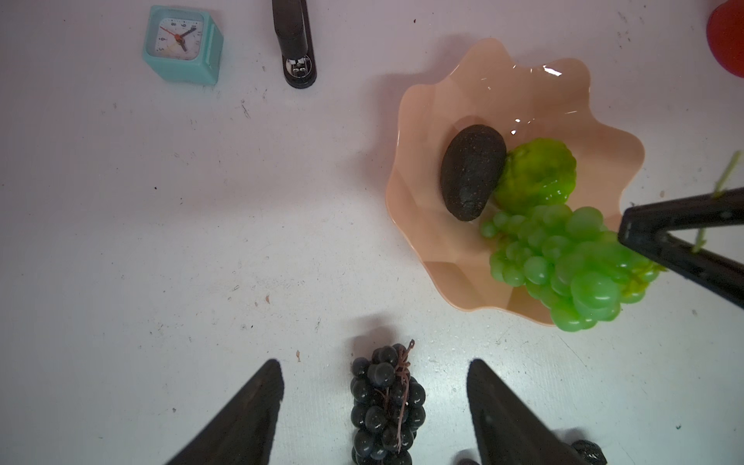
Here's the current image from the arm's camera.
Operator: Compared with the spot now at the image centre, does the peach-pink glossy scalloped bowl at <531, 102> slip out of the picture later or earlier when the camera turns left?
Robot: earlier
Operator: To open up the sideways distance to the dark rough avocado, should the arm shift right or left as seen by the wrist camera?
Robot: left
